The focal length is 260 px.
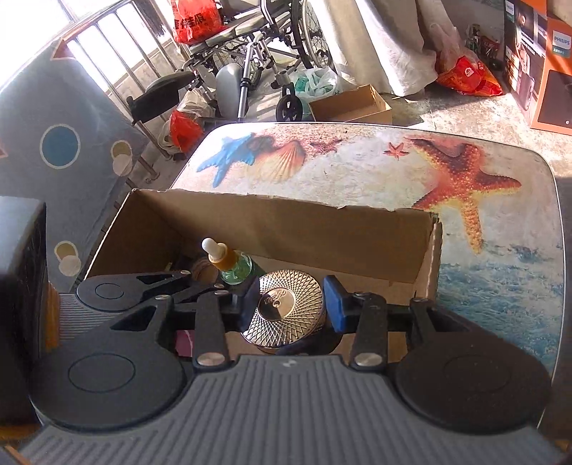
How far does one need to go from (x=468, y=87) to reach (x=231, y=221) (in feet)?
4.21

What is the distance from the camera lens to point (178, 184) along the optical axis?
461mm

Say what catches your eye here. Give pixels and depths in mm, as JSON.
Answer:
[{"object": "green dropper bottle", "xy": [229, 262], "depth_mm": 228}, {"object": "folded wheelchair", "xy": [257, 39], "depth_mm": 914}, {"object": "gold diamond-patterned lid", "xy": [284, 311], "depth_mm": 136}, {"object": "table", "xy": [500, 272], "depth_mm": 205}, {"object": "open cardboard box", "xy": [321, 232], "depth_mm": 207}]

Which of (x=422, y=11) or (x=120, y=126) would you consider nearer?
(x=422, y=11)

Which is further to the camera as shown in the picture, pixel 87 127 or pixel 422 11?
pixel 87 127

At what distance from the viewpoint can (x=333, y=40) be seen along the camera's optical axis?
94.9 centimetres

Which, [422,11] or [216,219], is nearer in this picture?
[216,219]

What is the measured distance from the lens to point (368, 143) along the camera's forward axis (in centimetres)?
35.6

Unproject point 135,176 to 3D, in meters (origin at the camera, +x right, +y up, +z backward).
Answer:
(-0.932, 0.249, -1.400)

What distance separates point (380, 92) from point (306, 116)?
0.39 m

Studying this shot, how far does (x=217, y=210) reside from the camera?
0.788 ft

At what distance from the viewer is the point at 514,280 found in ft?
0.64

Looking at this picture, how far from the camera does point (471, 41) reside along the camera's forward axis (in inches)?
40.90

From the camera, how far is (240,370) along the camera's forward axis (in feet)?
0.17

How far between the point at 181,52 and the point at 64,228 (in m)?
1.35

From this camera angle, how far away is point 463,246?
0.773 ft

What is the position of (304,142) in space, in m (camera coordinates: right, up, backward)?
(0.021, 0.116, -0.401)

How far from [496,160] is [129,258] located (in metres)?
0.48
